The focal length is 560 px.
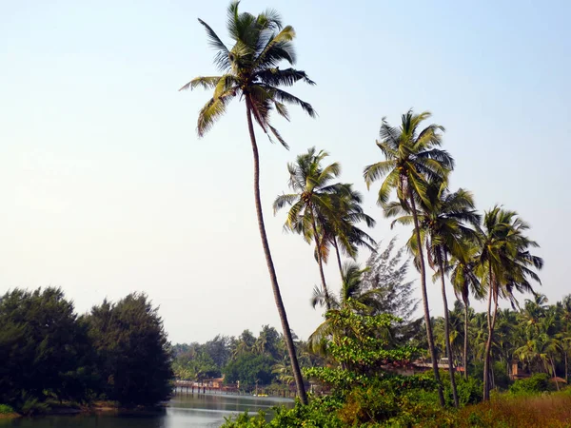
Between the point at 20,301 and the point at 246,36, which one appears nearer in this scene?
the point at 246,36

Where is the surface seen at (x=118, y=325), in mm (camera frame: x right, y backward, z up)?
(-20561, -69312, -13766)

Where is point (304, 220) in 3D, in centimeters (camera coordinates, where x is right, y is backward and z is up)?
(117, -3547, -39)

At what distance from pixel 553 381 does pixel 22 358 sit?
61943mm

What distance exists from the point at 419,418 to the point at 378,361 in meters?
4.57

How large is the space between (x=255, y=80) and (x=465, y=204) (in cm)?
1864

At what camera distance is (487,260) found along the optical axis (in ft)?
137

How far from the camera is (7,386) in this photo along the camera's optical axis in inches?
2007

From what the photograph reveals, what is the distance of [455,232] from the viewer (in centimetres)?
3728

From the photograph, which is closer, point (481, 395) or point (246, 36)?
point (246, 36)

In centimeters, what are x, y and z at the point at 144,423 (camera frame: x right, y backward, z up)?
(-1287, -5128, -1911)

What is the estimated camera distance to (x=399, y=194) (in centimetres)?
3391

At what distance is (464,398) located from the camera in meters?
42.5

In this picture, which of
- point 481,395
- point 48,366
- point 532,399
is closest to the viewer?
point 532,399

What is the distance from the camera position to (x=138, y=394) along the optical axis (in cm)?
6862

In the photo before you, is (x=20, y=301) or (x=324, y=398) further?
(x=20, y=301)

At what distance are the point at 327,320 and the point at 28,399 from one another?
3908cm

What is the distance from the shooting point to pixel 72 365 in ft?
187

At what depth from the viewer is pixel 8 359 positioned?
51.1 metres

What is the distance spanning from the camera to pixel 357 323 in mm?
23297

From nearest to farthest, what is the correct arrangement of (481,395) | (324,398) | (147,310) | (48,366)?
(324,398) < (481,395) < (48,366) < (147,310)

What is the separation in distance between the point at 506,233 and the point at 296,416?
28.0 m

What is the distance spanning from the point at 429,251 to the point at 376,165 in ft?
28.7
